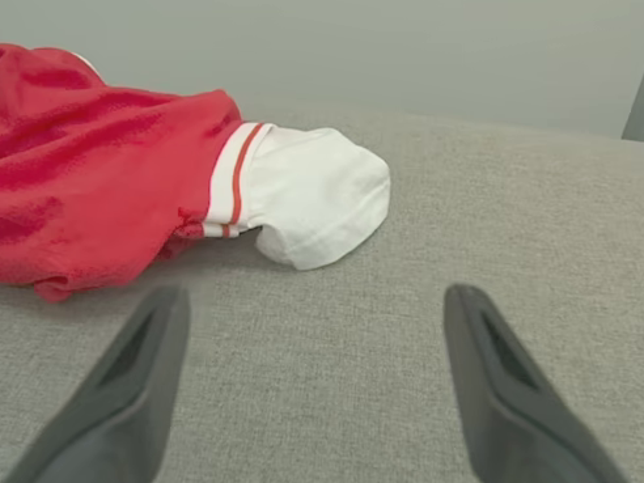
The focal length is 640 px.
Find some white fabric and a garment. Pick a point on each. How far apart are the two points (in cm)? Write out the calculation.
White fabric: at (299, 187), depth ≈ 33.0 cm
Garment: at (83, 174), depth ≈ 29.6 cm
Offset across the image ≈ 10.0 cm
Depth offset = 33.0 - 29.6 = 3.4 cm
Straight-line distance = √(offset across the image² + depth offset²) = √(10.0² + 3.4²) = 10.6 cm
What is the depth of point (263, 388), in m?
0.253
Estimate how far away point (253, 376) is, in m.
0.259
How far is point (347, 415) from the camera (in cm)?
24.5
